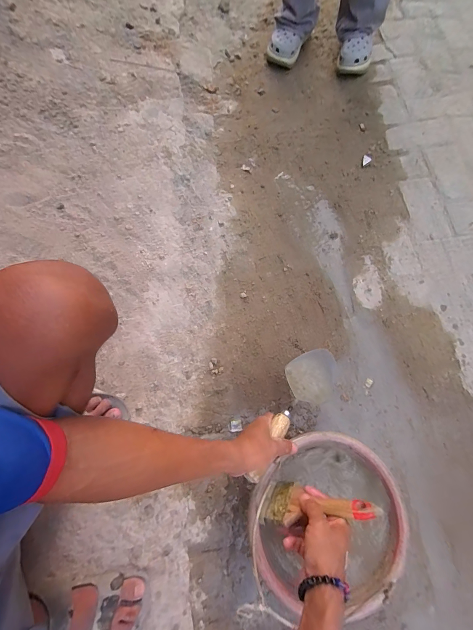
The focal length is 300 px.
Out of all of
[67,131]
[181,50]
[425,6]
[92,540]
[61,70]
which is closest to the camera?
[92,540]

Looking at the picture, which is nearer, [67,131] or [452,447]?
[452,447]

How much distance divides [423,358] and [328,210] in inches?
19.17

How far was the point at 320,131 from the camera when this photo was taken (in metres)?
1.060

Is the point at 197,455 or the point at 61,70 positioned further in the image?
the point at 61,70

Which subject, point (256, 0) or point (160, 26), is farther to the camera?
point (256, 0)

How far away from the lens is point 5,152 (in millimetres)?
753

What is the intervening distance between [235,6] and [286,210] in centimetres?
114.7

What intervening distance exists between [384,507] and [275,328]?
0.411 meters

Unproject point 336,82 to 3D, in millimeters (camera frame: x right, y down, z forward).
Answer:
(385, -901, 1172)

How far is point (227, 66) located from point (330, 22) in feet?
1.993

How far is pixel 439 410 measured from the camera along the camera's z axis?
0.691m

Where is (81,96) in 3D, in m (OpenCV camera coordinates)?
(-0.460, -0.646, 0.897)

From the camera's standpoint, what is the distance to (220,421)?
0.660 m

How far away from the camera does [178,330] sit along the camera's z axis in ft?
2.285

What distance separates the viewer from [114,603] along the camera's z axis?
0.479 m

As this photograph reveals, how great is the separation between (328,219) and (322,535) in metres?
0.781

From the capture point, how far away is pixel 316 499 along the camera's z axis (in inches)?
17.60

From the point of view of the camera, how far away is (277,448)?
0.477 meters

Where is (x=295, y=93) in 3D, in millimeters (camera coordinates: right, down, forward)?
(221, -832, 1141)

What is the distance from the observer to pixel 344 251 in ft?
2.823

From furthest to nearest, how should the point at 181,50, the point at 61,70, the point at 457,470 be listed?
the point at 181,50 > the point at 61,70 > the point at 457,470

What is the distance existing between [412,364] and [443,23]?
4.973ft
